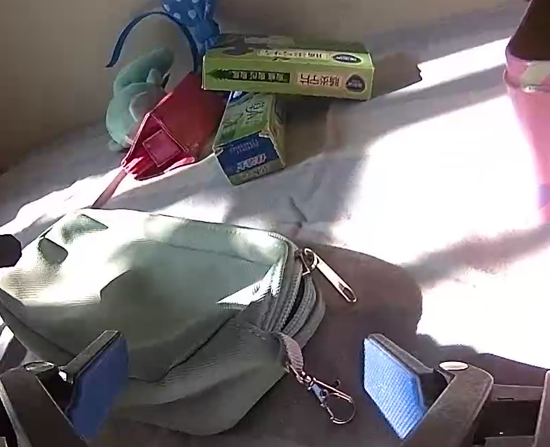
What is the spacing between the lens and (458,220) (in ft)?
0.695

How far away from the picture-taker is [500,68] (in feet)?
1.023

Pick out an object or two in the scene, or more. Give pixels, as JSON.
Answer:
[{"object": "pouch", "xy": [165, 285]}]

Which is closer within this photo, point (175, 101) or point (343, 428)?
point (343, 428)

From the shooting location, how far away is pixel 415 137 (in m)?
0.283

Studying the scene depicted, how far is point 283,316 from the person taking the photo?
0.506 ft

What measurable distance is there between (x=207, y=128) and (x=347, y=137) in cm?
15.7

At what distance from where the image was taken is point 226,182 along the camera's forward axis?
1.123 ft

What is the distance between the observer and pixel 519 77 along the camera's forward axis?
0.158 meters

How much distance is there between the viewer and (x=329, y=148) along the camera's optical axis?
12.48 inches

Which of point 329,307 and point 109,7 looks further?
point 109,7

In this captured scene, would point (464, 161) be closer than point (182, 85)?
Yes

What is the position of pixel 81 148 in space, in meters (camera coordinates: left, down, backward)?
(0.245, -0.096, -0.616)

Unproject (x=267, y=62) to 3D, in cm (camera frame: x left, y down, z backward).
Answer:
(0.5, -11.4, -35.0)

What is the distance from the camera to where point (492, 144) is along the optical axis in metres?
0.245

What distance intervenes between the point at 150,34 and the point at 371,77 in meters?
0.335

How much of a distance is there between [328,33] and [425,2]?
10.8 centimetres

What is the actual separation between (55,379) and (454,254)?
0.512ft
